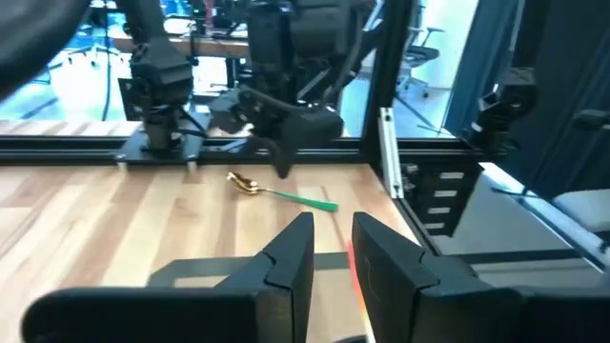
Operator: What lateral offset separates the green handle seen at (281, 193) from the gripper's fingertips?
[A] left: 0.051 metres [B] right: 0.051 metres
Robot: [A]
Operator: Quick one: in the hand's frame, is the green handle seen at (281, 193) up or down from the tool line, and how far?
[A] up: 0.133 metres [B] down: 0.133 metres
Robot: [B]
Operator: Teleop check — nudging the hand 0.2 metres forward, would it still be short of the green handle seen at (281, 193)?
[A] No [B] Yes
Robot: [B]
